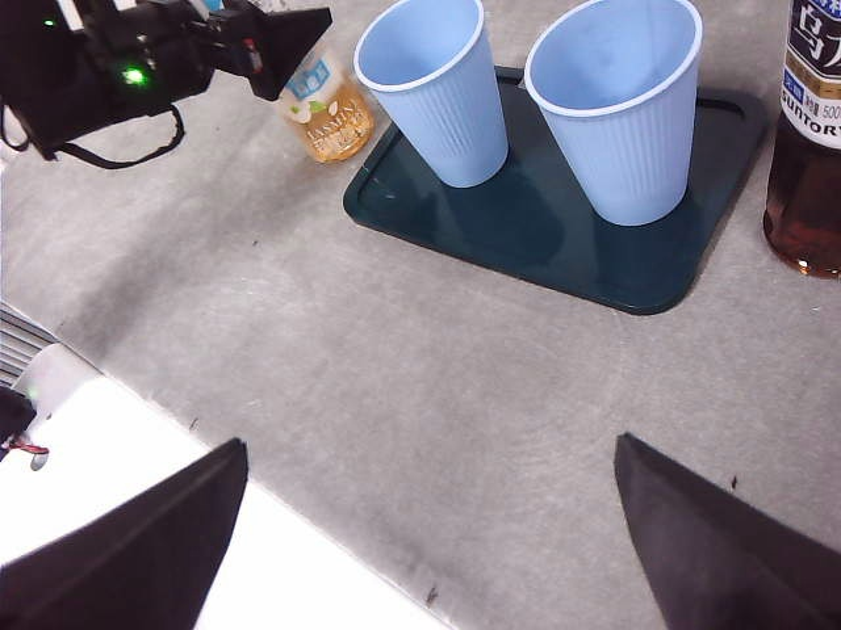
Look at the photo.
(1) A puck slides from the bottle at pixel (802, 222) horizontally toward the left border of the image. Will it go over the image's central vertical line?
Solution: yes
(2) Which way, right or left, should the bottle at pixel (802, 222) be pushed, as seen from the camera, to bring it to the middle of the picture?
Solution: left
